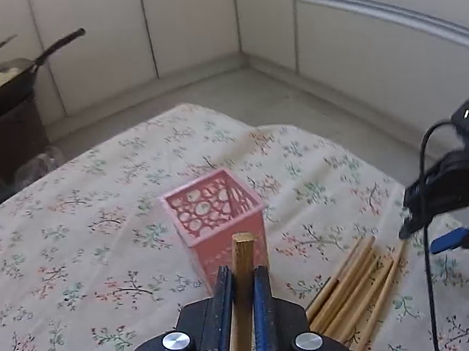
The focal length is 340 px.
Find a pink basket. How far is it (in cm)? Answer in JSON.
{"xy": [213, 208], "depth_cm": 35.4}
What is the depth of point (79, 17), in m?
0.974
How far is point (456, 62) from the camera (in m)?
0.641
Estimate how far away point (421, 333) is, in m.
0.279
